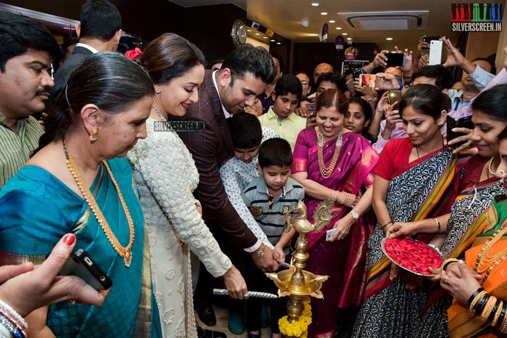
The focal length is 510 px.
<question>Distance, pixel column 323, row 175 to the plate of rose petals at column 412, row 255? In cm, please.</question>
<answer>78.7 centimeters</answer>
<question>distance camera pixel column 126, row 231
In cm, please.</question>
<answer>173.3 centimeters</answer>
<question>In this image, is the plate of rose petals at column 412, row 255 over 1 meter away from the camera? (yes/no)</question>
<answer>yes</answer>
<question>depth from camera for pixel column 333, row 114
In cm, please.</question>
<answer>285.6 centimeters</answer>
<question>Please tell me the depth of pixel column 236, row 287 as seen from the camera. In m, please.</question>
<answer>2.049 meters</answer>
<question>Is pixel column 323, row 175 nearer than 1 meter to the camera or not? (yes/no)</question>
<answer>no</answer>
